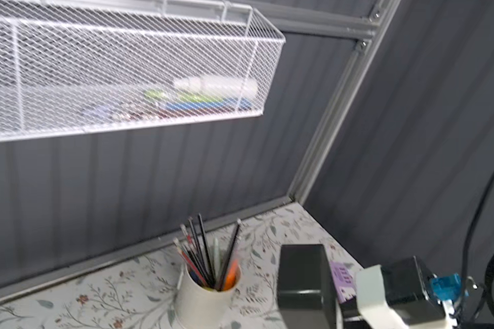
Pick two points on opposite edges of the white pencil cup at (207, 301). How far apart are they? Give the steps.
Real size: about 9.0 cm
Opposite edges: (175, 296), (229, 306)
Size in the image = sqrt((229 - 175)^2 + (306 - 296)^2) = 55 px
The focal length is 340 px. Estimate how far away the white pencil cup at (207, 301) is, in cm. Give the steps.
Distance from the camera = focal length * real size / size in the image = 340 * 9.0 / 55 = 55.6 cm
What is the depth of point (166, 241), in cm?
72.8
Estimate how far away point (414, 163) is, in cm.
73.3
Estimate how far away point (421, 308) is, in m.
0.217
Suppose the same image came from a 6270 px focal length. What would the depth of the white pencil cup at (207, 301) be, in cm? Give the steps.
Distance from the camera = focal length * real size / size in the image = 6270 * 9.0 / 55 = 1026.0 cm
